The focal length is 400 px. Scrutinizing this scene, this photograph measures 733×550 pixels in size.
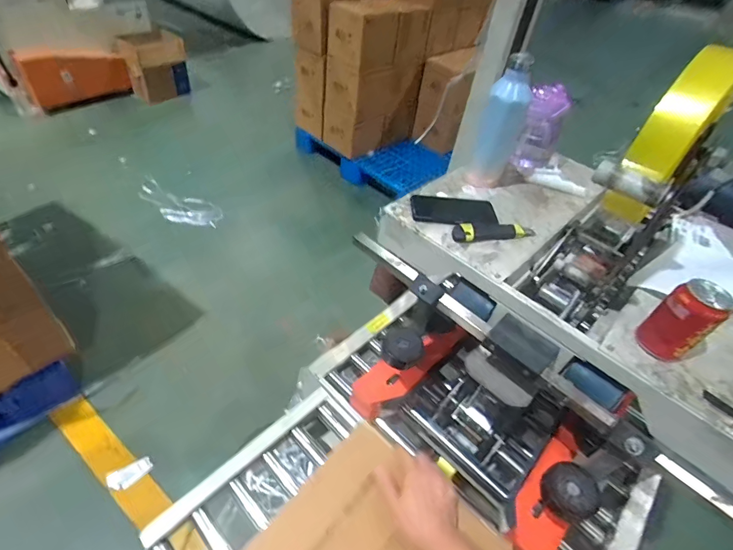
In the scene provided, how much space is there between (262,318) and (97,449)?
1291 mm

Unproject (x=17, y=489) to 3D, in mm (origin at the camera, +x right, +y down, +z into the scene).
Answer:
(-1064, 655, 1207)

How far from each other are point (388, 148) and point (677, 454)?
207.3 cm

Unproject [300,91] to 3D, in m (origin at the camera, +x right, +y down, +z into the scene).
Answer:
(-0.390, -1.072, 2.317)

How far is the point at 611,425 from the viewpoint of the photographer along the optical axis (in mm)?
562

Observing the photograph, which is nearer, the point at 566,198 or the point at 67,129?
the point at 566,198

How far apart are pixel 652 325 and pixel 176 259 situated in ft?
8.10

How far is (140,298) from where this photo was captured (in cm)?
156.7

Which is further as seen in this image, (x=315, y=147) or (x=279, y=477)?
(x=315, y=147)

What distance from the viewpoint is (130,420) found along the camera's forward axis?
4.767ft

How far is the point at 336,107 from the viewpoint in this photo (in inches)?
89.63

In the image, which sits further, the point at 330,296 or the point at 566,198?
the point at 330,296

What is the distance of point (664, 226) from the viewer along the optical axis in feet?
2.90

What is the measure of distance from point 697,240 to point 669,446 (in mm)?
466

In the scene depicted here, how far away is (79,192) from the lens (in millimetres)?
2237

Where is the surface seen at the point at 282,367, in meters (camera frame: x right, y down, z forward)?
(-0.525, 0.572, 2.486)

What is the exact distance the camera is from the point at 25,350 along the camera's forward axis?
119.4cm

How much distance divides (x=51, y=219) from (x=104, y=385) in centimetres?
95.7

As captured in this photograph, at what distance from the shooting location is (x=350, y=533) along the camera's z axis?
1.672 ft

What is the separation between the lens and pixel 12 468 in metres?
1.21

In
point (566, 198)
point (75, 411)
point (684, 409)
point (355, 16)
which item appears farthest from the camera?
point (355, 16)

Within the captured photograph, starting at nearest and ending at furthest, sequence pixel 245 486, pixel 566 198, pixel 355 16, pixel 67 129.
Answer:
pixel 245 486 < pixel 566 198 < pixel 355 16 < pixel 67 129

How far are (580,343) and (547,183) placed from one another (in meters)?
0.42
